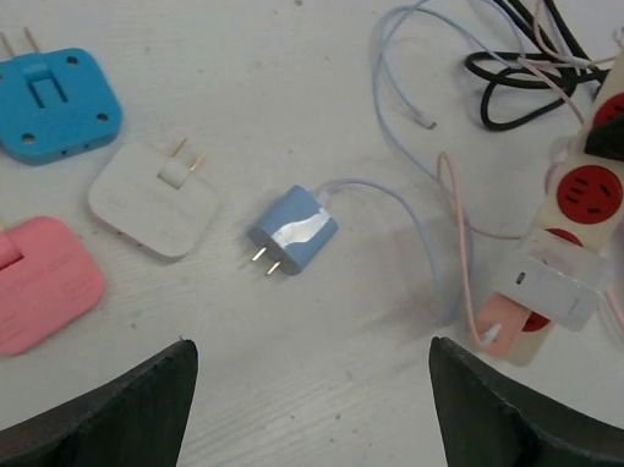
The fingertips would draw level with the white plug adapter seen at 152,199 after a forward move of 0.13 meters.
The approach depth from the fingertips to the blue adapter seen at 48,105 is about 0.16 meters.
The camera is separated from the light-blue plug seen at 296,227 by 0.30 meters.
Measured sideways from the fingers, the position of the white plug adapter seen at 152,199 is 0.10 meters left.
